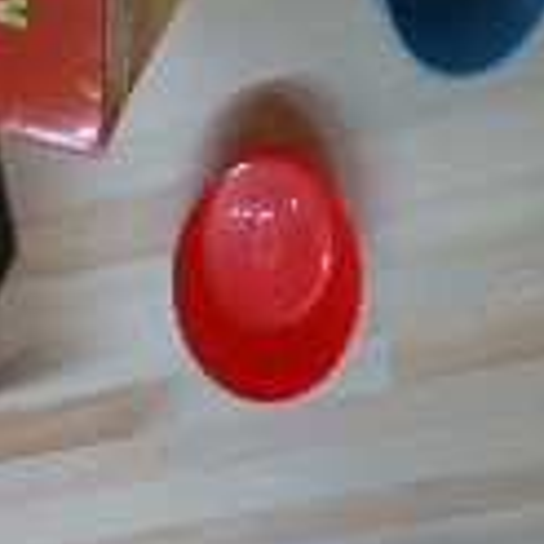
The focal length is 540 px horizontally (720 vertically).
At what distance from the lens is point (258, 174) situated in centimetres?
34.3

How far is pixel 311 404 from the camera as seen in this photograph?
1.345 feet

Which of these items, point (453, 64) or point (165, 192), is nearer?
point (453, 64)

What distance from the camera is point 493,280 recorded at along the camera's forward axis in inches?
14.88

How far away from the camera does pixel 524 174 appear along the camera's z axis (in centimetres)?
35.1

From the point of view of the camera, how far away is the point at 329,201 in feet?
1.111

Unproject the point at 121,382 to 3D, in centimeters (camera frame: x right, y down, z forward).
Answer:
(-10.8, 5.9, 39.4)

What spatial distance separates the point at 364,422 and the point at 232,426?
101mm

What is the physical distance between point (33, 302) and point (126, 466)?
4.65 inches

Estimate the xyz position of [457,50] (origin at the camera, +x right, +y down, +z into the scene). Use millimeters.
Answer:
(81, -73, 240)

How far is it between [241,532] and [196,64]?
0.283 meters

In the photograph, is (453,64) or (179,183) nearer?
(453,64)

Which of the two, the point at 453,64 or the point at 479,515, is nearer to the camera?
the point at 453,64

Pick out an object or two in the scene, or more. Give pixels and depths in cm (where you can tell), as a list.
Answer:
- red bowl [267,276]: 36.5 cm
- orange carton [68,68]
- blue cup [466,24]: 25.6 cm

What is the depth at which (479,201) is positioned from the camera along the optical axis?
0.357m

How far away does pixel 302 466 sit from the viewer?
0.430 meters

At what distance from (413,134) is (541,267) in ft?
0.392

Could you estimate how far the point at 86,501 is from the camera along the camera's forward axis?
43.1 centimetres
